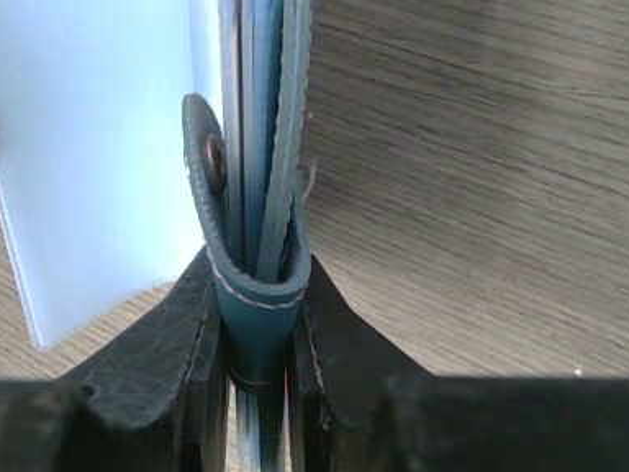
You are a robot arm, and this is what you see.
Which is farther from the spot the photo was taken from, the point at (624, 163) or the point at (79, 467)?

The point at (624, 163).

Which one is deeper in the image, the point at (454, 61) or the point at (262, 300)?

The point at (454, 61).

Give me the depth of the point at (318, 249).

About 8.4 inches.

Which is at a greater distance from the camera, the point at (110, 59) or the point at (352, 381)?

The point at (110, 59).

